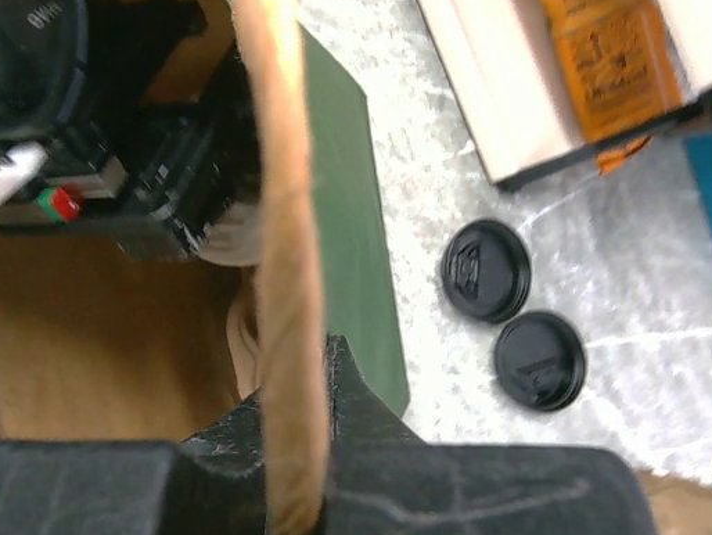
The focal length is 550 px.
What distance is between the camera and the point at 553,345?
50.8 centimetres

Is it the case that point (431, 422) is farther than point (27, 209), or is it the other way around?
point (431, 422)

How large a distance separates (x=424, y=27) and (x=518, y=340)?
0.984 feet

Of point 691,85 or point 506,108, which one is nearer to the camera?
point 691,85

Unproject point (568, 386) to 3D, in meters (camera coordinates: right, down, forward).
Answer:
(0.194, 0.108, 0.498)

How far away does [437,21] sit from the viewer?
491 mm

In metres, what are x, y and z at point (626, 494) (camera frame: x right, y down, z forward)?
(0.016, 0.013, 0.032)

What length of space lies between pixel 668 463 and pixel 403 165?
400mm

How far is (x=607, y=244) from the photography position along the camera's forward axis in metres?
0.549

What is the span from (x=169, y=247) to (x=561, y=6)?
45.8cm

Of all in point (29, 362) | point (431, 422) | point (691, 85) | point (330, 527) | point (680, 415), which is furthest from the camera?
point (680, 415)

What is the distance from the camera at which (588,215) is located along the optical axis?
0.545 meters

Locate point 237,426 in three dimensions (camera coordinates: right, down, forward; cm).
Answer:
(-1.9, 2.5, 8.4)

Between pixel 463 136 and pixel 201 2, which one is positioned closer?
pixel 201 2

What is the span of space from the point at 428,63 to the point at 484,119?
7.4cm

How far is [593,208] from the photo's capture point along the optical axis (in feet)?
1.799

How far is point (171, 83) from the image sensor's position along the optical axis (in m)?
0.200

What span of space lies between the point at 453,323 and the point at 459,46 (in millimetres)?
245

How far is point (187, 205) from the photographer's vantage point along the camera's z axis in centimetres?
14.0

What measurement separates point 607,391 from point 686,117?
0.266 m

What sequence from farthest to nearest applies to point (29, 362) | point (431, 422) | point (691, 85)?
1. point (431, 422)
2. point (691, 85)
3. point (29, 362)

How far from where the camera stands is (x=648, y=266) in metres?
0.564

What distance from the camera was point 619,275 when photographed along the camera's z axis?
55.0 centimetres
